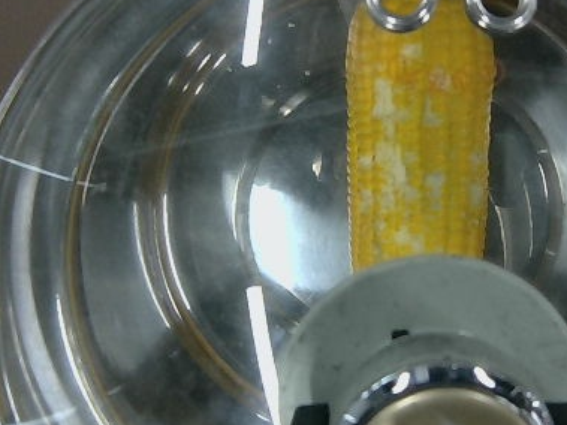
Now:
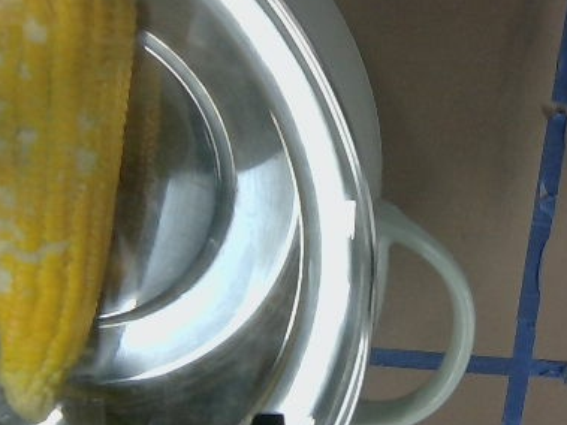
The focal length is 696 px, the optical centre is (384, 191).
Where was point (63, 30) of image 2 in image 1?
[461, 76]
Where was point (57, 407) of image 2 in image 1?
out of view
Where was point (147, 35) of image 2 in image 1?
hidden
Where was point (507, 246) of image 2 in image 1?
out of view
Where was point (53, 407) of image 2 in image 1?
out of view
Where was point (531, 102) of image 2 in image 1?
out of view
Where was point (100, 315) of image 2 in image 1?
hidden
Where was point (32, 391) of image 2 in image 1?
out of view
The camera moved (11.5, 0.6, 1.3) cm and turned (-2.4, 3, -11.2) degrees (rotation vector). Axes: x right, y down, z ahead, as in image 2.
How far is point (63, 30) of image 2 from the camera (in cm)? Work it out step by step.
In image 1: (461, 76)
Lens distortion: small
With the camera's turn undone = (461, 76) rotated by (2.4, -3, 11.2) degrees = (449, 60)
Disparity in x = 449 − 63 = 386 px
Pixels from centre = 449 − 384 = 65 px
Depth = (focal length × move right − pixels from centre × move ahead) / disparity = (696 × 11.5 − 65 × 1.3) / 386 = (8004 − 84.5) / 386 = 7919.5 / 386 = 20.5 cm
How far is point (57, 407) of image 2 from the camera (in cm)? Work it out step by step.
In image 1: out of view, so can't triangulate
Depth by eye ≈ 27.2 cm
